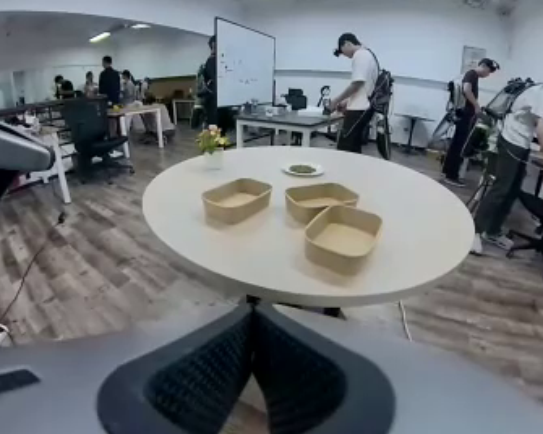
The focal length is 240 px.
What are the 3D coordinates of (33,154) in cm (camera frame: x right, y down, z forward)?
(-23.0, -5.4, 17.3)

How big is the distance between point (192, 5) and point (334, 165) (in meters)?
5.03

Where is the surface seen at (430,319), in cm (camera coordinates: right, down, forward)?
(83.1, 55.5, 114.6)

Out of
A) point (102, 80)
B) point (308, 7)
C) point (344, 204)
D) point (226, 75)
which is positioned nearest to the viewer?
point (344, 204)

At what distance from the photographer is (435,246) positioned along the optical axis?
46.7cm

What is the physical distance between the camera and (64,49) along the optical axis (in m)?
3.23

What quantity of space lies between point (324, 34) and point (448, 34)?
2.35 meters

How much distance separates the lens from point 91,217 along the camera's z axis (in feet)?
6.03

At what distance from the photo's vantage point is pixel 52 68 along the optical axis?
322.8 cm

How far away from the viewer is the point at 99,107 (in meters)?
2.54

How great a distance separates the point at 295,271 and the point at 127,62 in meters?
6.38

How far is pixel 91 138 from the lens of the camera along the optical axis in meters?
2.40

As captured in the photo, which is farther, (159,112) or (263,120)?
(159,112)

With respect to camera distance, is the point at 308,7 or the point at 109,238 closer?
the point at 109,238

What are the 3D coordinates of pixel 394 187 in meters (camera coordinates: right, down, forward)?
(0.408, -0.092, 0.764)

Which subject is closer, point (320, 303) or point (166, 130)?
point (320, 303)

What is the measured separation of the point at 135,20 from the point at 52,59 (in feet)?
6.77

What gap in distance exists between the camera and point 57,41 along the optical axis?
305.3 centimetres

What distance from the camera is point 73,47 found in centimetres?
337.6

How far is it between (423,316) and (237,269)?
124.0cm

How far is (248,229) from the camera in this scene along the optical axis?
0.51 m

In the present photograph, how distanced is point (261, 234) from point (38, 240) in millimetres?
2039

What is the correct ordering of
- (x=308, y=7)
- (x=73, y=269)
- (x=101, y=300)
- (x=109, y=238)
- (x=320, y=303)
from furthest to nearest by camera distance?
(x=308, y=7) → (x=109, y=238) → (x=73, y=269) → (x=101, y=300) → (x=320, y=303)
